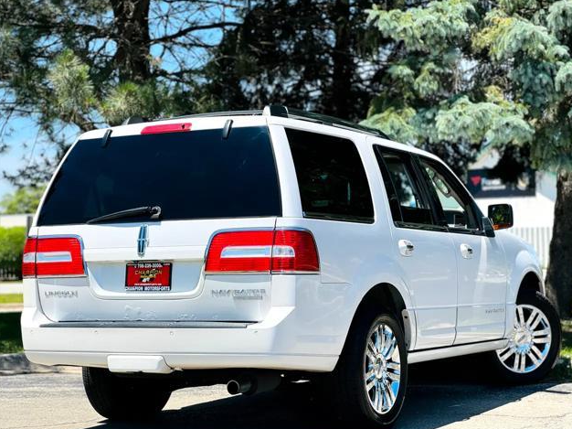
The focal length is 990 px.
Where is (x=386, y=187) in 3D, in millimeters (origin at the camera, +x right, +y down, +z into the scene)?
(715, -194, 6980)

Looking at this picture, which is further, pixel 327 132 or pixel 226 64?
pixel 226 64

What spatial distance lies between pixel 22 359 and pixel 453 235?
5.66 metres

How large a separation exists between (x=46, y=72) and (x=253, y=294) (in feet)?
24.4

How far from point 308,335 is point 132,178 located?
5.06 ft

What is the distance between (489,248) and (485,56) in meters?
4.68

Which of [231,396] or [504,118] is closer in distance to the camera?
[231,396]

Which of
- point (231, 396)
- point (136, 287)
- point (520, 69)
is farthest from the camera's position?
point (520, 69)

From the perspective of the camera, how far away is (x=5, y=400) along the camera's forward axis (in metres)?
8.52

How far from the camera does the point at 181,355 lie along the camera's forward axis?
19.1 ft

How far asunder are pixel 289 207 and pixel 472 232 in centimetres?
269

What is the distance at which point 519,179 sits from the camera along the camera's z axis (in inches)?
653

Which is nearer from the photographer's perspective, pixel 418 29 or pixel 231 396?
pixel 231 396

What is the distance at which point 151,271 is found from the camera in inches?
236

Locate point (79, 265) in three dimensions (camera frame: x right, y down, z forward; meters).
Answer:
(-1.30, 0.32, 6.19)

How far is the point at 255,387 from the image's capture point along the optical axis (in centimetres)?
595

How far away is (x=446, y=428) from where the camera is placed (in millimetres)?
6739

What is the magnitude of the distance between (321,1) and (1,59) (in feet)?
16.5

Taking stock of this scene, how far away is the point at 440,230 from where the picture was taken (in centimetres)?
757

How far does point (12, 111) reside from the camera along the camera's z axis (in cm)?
1319

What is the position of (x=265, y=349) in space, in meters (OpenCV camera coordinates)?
(-0.12, 0.77, 5.62)

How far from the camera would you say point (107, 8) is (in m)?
13.2

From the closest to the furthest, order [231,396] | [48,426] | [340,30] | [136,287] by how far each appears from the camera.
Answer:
[136,287]
[48,426]
[231,396]
[340,30]
